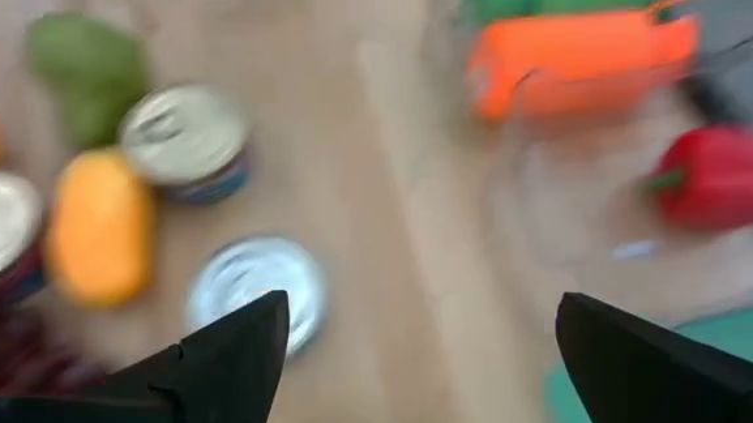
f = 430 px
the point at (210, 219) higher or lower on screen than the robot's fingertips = higher
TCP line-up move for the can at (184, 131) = 148 millimetres to the left / 21 millimetres up
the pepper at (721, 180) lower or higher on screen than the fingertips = higher
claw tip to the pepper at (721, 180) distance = 305 millimetres
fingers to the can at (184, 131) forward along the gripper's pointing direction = 209 millimetres
